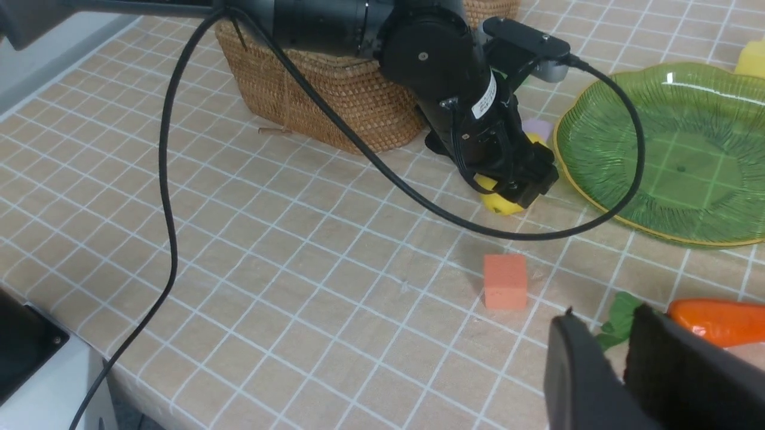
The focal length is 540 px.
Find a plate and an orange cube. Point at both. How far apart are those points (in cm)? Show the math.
Plate: at (697, 206), depth ≈ 52.0 cm
Orange cube: at (505, 281), depth ≈ 46.0 cm
Gap across the image ≈ 20.5 cm
Depth gap = 52.0 - 46.0 = 6.0 cm
Distance = √(gap across the image² + depth gap²) = √(20.5² + 6.0²) = 21.4 cm
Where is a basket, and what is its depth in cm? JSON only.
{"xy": [373, 102], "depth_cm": 58.3}
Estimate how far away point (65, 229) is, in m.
0.64
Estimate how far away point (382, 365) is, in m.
0.47
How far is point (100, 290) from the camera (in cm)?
57.6
